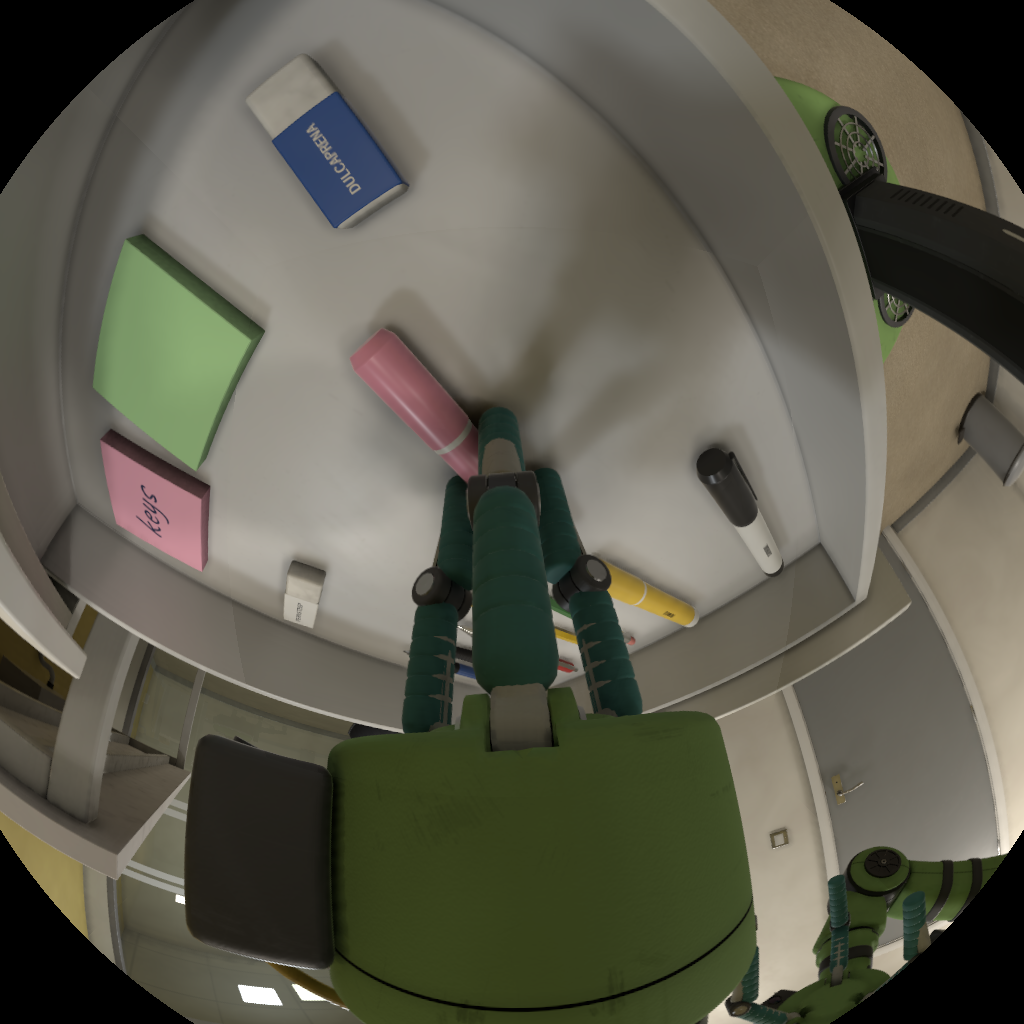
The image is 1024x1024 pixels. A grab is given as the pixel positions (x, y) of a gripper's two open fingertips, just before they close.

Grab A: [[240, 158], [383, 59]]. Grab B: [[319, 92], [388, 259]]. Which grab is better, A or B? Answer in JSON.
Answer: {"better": "A", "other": "finger_hits_object"}

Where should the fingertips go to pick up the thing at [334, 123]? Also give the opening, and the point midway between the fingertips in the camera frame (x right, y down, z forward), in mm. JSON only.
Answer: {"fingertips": [[271, 188], [397, 95]], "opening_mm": 46, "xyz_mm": [-51, -104, 53]}

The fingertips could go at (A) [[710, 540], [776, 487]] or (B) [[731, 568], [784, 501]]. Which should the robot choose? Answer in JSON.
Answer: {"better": "A", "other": "blocked"}

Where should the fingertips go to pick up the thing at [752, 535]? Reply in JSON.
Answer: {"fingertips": [[720, 538], [772, 501]]}

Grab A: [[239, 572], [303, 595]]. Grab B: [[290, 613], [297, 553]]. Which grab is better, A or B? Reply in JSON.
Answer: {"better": "B", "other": "finger_hits_object"}

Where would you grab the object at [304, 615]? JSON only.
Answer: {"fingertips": [[272, 580], [336, 602]]}

